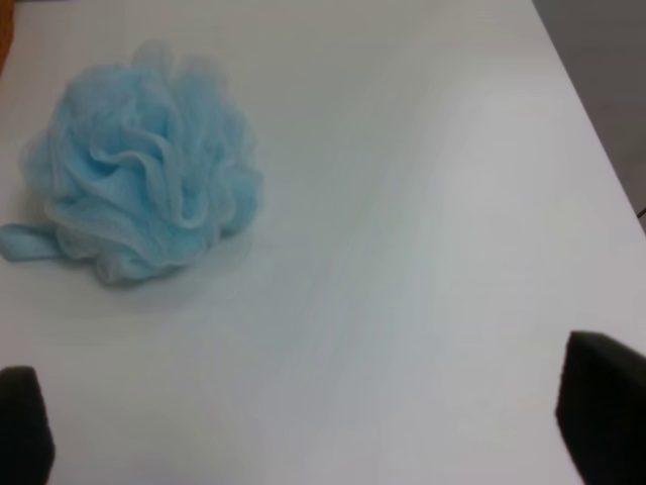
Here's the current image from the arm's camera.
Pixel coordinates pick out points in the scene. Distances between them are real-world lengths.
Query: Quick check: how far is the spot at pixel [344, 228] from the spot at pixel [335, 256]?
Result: Approximately 2 centimetres.
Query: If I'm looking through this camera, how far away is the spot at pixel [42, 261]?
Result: Approximately 30 centimetres.
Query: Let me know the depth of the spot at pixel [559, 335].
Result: Approximately 30 centimetres.
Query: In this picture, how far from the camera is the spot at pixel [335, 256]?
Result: Approximately 32 centimetres.
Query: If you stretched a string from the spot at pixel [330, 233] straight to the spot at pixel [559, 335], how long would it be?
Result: Approximately 12 centimetres.
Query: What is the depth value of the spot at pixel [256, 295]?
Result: Approximately 30 centimetres.
